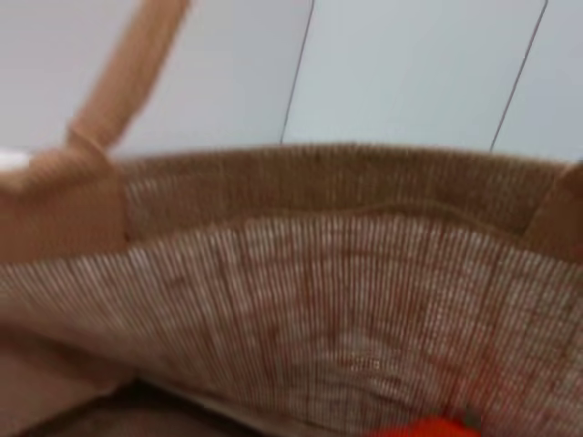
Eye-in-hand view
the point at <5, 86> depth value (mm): 611
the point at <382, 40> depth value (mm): 740
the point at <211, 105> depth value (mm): 792
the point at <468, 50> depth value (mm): 692
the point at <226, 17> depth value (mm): 745
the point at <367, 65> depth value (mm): 757
